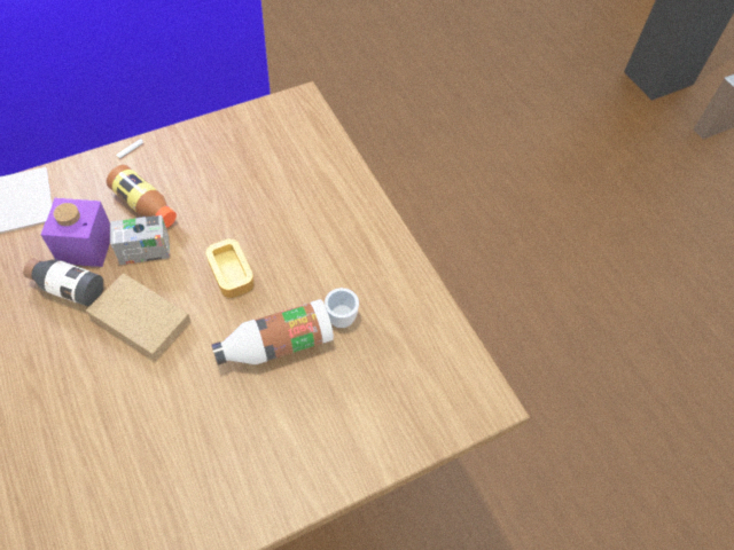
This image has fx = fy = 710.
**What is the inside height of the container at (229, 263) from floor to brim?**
1.6 centimeters

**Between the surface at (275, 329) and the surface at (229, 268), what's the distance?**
15.6 centimeters

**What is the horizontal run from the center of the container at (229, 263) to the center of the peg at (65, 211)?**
22.8 centimeters

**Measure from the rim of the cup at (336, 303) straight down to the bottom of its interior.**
3.5 centimeters

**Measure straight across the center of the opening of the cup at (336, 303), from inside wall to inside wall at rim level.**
4.0 centimeters

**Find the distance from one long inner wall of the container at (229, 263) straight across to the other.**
3.2 centimeters

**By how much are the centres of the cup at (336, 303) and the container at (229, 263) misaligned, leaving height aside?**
17.9 centimeters

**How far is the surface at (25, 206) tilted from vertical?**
90 degrees

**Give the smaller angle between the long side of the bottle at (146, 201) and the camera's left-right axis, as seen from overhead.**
42 degrees

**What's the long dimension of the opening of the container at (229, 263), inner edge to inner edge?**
6.6 centimeters

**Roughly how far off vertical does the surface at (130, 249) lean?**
0 degrees

